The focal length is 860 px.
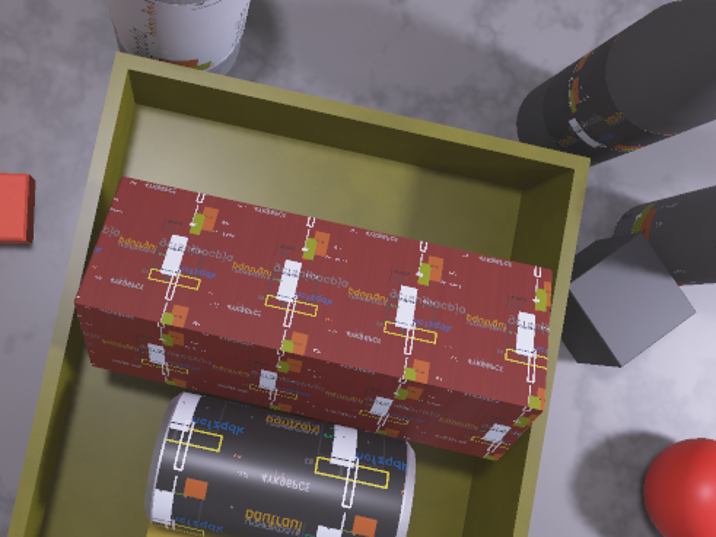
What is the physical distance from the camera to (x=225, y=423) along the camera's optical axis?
0.41 m

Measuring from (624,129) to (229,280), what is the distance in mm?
218

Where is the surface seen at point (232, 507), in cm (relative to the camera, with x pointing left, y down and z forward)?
(5.8, 11.0, 39.5)

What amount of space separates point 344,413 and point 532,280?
0.356ft

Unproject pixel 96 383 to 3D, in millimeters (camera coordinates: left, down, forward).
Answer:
(152, 67, 492)

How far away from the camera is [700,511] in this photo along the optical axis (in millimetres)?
503

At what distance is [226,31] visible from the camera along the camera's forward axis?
43.0 centimetres

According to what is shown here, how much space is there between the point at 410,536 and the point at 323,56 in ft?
0.97

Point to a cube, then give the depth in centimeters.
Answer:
[620,301], 50.4 centimeters

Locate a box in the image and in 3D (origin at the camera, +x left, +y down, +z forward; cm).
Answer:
[318, 318], at (1.8, 2.2, 38.3)

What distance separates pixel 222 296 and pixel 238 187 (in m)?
0.15

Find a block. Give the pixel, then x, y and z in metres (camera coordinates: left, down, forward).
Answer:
(0,207), at (0.200, -0.034, 0.464)

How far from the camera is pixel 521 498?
46.4cm

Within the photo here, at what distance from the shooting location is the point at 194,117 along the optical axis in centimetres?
51.3

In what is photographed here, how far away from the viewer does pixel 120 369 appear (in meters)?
0.42

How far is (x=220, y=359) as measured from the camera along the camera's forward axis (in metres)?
0.39

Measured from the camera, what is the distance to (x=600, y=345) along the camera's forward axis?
0.51 m
